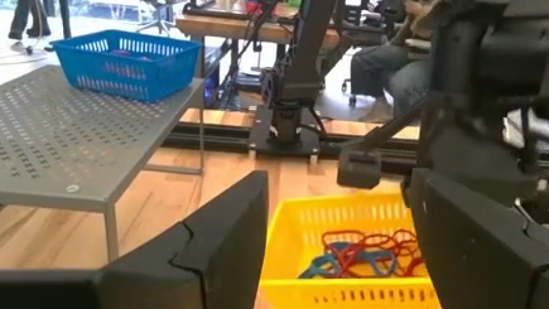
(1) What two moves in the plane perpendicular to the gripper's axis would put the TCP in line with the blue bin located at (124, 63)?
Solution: Shift 22.2 centimeters to the left and 4.7 centimeters down.
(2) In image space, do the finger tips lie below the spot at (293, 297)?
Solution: No.
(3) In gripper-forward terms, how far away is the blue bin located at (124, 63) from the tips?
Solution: Estimated 36.2 centimeters.
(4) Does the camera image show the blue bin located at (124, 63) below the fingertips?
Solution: No.
